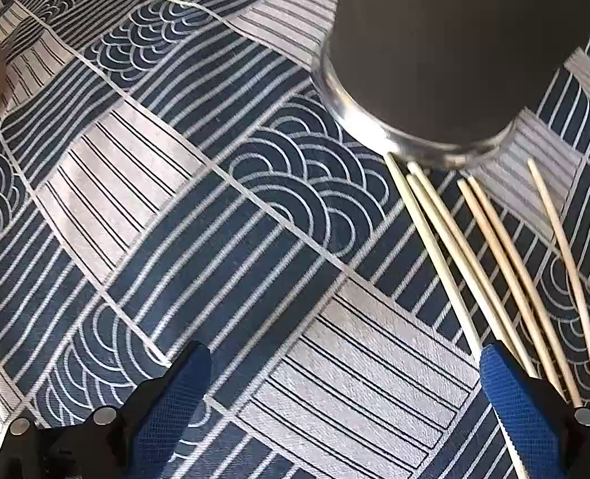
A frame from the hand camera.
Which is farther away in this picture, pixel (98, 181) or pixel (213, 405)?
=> pixel (98, 181)
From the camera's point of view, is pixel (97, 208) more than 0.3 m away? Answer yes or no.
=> no
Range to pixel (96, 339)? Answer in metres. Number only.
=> 0.125
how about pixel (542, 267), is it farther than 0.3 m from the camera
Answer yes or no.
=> no
